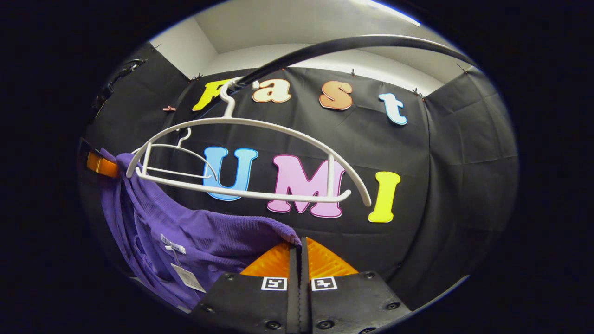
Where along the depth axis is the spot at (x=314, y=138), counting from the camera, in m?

0.712 meters.

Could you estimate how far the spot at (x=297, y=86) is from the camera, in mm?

751 millimeters.

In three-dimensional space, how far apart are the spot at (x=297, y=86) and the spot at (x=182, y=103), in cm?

86.5 centimeters.

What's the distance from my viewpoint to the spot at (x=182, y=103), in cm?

75.2 centimeters.

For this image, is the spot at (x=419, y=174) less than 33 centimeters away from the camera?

No.

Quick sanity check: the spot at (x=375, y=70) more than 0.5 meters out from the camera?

Yes.

